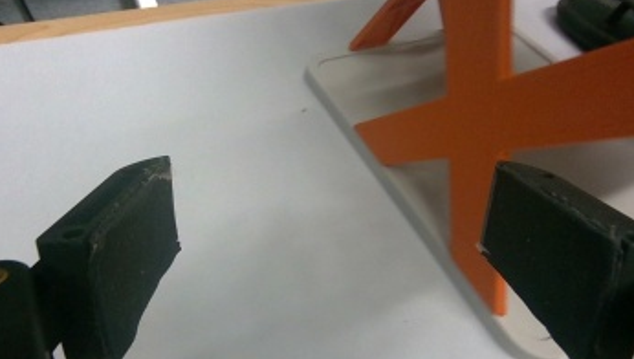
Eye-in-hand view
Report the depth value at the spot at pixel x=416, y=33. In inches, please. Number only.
14.8
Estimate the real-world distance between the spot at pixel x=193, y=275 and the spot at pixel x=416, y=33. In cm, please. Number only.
29.8
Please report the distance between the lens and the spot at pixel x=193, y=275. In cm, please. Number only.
21.2
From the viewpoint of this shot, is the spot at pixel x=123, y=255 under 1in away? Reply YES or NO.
NO.
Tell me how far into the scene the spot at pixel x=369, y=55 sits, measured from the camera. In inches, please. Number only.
13.4
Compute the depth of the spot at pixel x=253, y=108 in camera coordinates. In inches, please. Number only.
11.6
